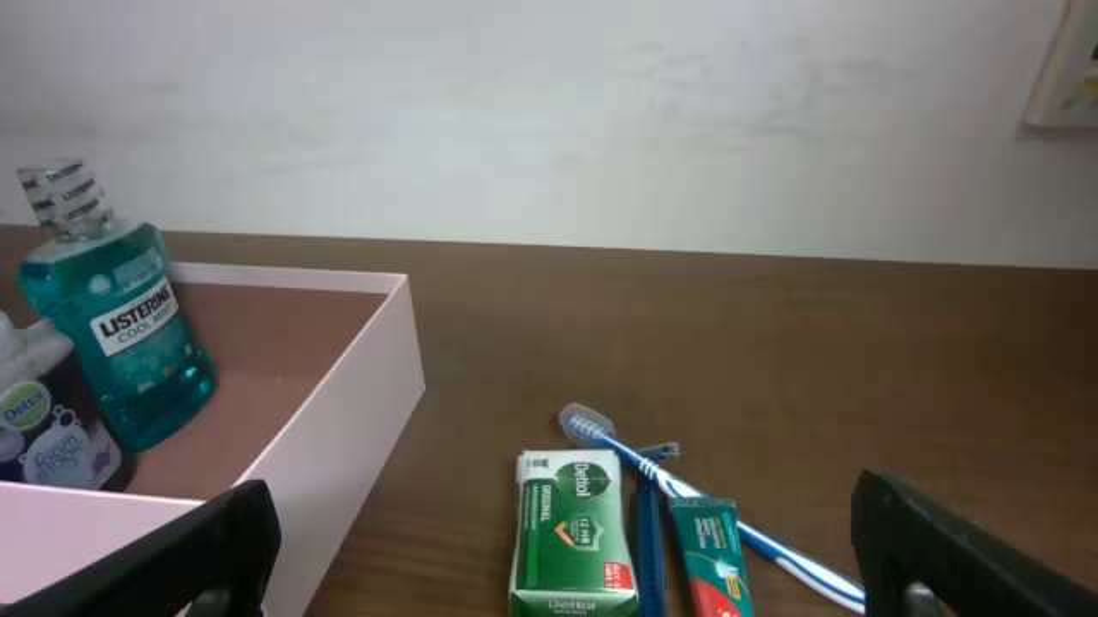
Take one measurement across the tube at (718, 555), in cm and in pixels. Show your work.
Actual span ≈ 2.7 cm
Opposite edges: (685, 561), (741, 551)
Span in the image = √((741 − 685)² + (561 − 551)²) = 57 px
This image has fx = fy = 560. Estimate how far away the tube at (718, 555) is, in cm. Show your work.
Depth = focal length × actual span / span in the image = 560 × 2.7 / 57 = 26.5 cm
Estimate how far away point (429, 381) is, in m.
0.415
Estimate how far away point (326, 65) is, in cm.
57.6
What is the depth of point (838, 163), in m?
0.553
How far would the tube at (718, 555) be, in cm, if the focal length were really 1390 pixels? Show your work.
Depth = focal length × actual span / span in the image = 1390 × 2.7 / 57 = 65.8 cm
